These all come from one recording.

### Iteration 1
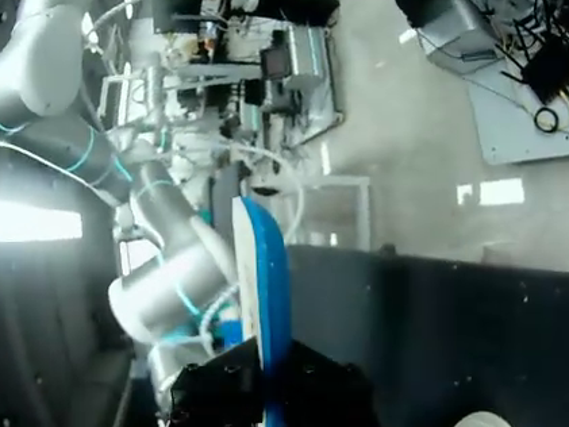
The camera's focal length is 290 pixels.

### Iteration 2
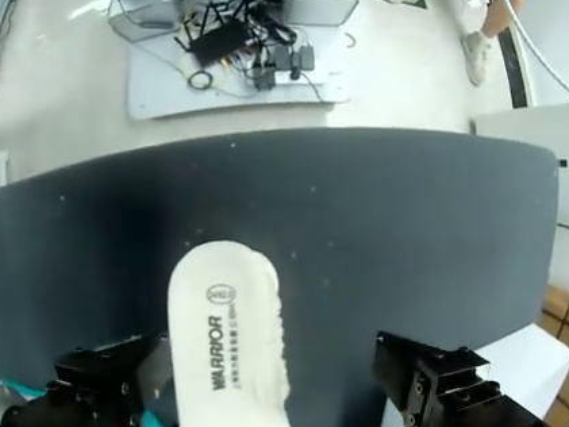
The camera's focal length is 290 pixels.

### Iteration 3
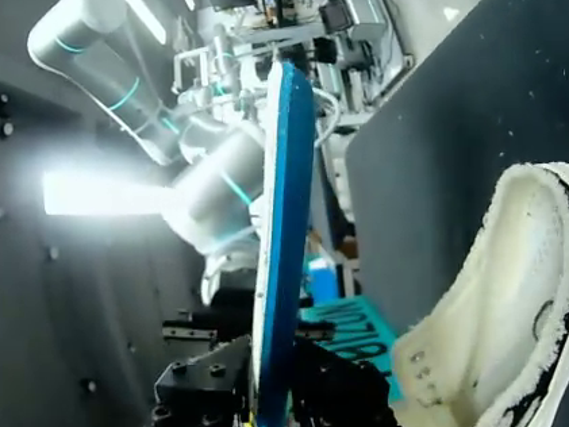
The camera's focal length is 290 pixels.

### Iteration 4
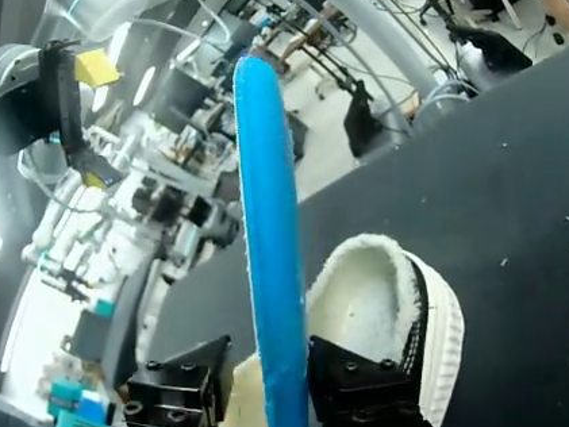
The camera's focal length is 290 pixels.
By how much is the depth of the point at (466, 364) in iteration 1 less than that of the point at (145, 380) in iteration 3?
9.8 ft
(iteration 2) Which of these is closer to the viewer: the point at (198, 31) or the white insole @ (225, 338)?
the white insole @ (225, 338)
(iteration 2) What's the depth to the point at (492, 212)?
1.1 ft
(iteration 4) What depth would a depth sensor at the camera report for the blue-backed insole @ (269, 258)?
0.3 ft
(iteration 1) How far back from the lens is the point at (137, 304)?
1.0 ft
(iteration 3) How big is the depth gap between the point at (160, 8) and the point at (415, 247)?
11.5 ft
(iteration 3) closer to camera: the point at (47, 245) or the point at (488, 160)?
the point at (488, 160)
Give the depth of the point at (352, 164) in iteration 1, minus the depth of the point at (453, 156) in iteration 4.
4.9 ft
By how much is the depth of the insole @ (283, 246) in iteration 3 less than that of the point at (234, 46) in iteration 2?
2.5 ft
